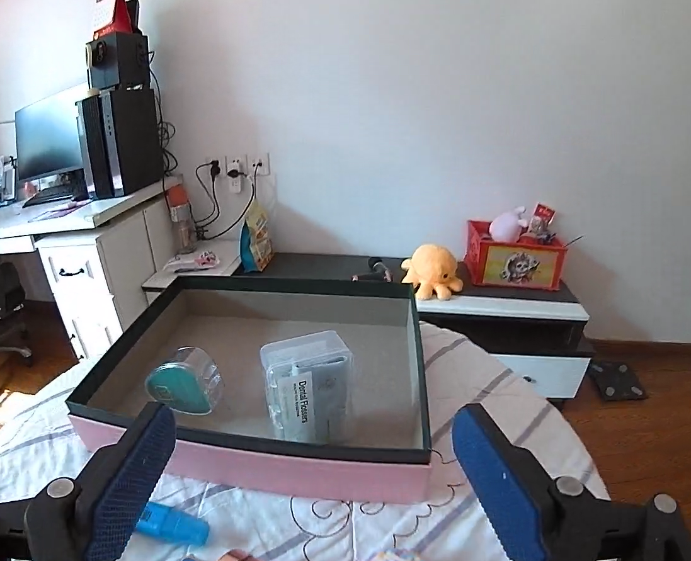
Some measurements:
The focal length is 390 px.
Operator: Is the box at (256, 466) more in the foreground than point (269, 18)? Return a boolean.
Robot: true
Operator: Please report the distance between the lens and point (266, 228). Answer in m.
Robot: 1.411
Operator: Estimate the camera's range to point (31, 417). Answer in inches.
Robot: 11.0
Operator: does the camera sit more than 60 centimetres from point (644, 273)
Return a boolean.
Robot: true
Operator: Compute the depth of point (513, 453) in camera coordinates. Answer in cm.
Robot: 8.3
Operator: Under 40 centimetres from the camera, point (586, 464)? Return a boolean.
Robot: true
